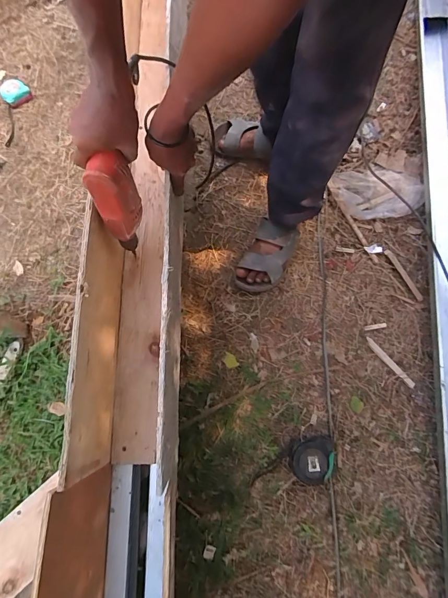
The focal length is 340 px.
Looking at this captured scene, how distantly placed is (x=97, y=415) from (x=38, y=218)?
21.66 inches

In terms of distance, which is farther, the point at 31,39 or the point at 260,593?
the point at 31,39

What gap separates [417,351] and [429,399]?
0.11 m

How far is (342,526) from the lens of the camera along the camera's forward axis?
691 mm

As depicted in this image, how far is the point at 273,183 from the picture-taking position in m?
0.69

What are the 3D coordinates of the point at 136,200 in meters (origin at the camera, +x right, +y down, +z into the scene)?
(-0.136, -0.152, 0.532)

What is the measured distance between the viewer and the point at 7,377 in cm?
73.5

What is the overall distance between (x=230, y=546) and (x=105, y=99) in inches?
30.86

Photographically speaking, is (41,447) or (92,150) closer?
(92,150)

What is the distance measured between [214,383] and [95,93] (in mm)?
568

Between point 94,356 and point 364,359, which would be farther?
point 364,359

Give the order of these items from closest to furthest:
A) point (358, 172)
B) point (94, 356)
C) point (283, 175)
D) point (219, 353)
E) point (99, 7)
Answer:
point (99, 7), point (94, 356), point (283, 175), point (219, 353), point (358, 172)

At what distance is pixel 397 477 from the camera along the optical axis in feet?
2.35

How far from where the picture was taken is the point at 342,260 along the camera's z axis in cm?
86.8

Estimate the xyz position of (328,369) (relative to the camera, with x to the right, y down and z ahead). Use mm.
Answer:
(237, 160, 777)

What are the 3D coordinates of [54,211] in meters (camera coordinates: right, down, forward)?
(-0.418, -0.214, 0.843)

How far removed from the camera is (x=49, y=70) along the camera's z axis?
38.53 inches

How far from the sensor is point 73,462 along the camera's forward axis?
442 mm

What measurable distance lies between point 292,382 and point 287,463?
168mm

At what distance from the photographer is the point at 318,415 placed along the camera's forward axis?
0.75 metres

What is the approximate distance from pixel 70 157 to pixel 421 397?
3.355 feet

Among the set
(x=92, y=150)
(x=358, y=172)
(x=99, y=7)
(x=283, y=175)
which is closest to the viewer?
(x=99, y=7)

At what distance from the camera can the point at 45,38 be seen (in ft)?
3.31
